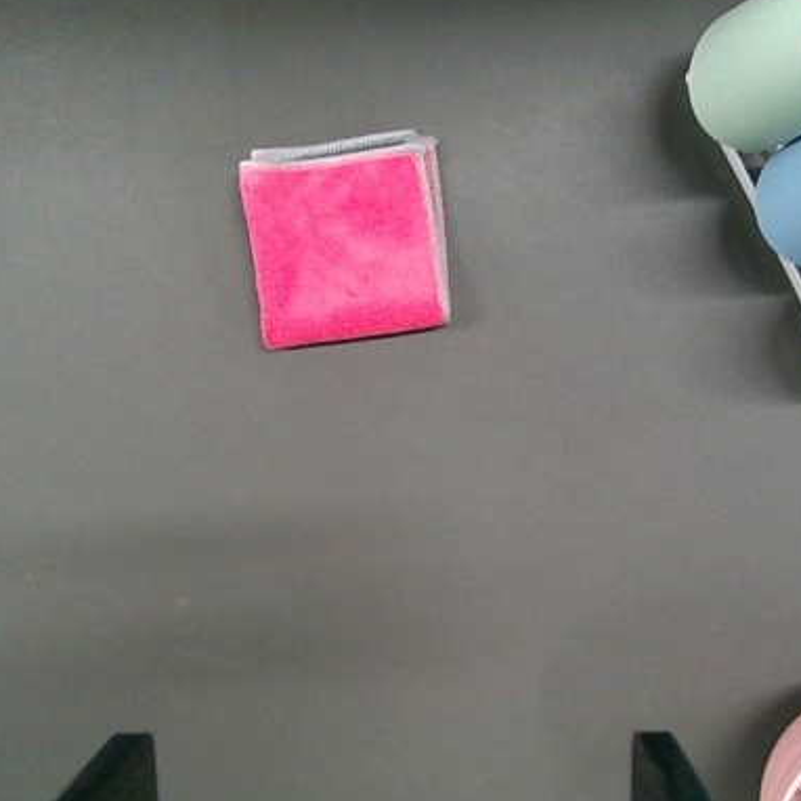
distance camera the pink cloth seen at x=344, y=214 19.9 inches
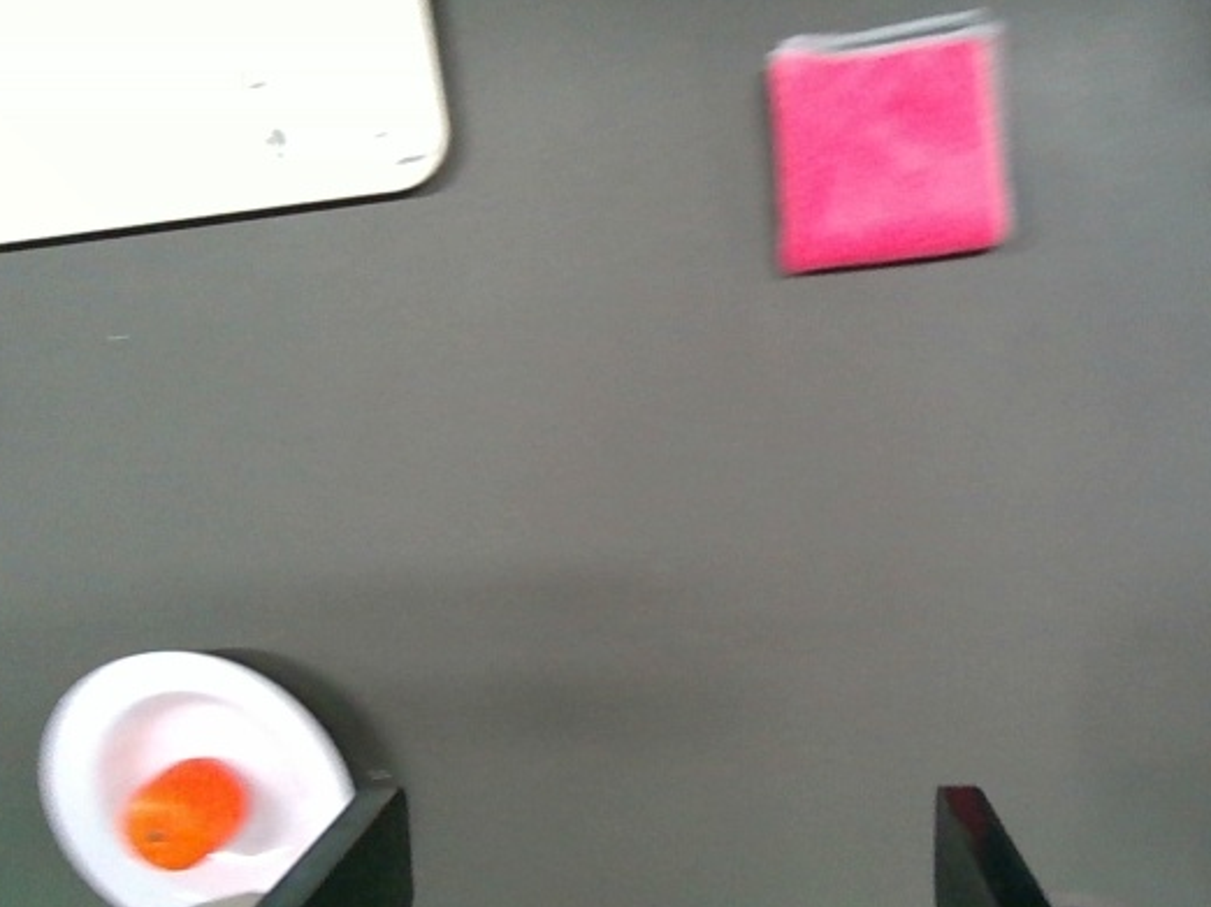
distance camera the pink cloth seen at x=889, y=156 19.0 inches
